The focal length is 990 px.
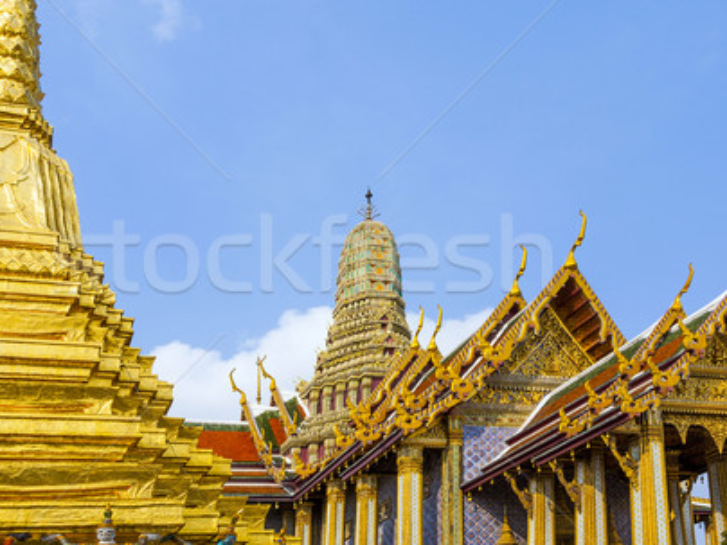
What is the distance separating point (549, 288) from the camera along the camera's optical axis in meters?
15.4

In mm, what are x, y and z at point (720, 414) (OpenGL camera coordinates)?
(4678, -1864, -13311)

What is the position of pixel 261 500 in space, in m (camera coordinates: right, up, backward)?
(-2.11, -4.73, -20.43)

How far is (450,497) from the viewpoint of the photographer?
1496 centimetres

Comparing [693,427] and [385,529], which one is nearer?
[693,427]

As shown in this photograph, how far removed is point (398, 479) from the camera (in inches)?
594

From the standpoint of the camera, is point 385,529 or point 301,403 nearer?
point 385,529

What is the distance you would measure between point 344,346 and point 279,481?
5.85 metres

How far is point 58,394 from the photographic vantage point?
32.6ft

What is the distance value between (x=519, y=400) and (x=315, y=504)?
6.31m

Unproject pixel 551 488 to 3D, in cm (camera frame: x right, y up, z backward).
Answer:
(268, -309, -1437)

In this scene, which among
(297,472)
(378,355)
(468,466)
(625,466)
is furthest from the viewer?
(378,355)

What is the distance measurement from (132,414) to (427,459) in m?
6.49

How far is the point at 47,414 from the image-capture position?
9.58 m

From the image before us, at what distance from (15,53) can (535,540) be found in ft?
33.7

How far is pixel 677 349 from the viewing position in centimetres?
1265

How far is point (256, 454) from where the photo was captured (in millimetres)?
23262

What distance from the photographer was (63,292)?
1109 cm

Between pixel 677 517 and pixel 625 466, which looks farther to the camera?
pixel 677 517

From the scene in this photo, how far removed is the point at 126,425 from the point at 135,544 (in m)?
1.23

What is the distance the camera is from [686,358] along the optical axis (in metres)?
12.5

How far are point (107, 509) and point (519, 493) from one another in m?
7.31

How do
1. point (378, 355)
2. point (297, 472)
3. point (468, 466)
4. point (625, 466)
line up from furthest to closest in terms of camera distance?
point (378, 355)
point (297, 472)
point (468, 466)
point (625, 466)
